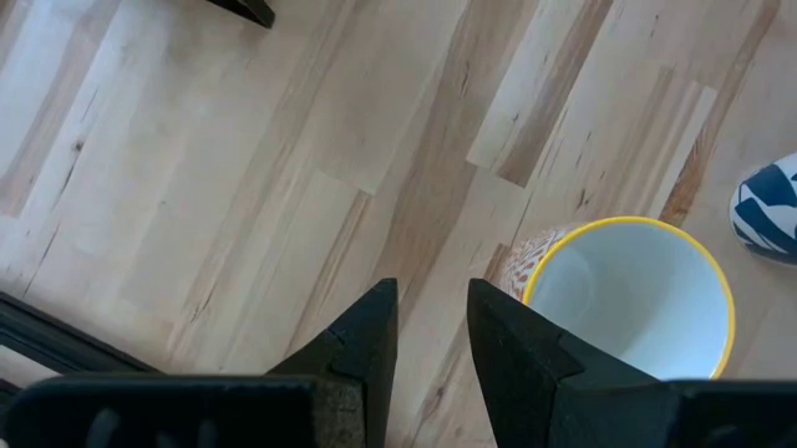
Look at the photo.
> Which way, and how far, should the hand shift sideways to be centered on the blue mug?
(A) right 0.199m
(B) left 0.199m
A
